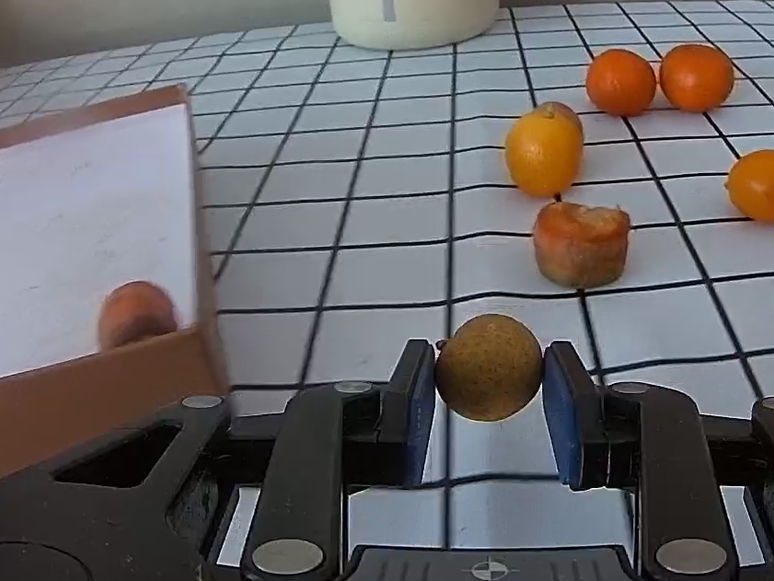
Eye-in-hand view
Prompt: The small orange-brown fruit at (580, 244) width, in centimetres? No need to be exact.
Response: ~3 centimetres.

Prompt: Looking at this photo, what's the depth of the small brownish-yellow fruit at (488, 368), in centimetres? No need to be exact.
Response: ~14 centimetres.

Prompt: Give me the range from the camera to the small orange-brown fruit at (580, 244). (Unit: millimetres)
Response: ~240 millimetres.

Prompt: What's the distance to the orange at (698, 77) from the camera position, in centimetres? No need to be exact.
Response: ~36 centimetres.

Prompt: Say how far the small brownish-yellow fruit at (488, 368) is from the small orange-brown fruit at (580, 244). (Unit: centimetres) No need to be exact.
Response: ~10 centimetres.

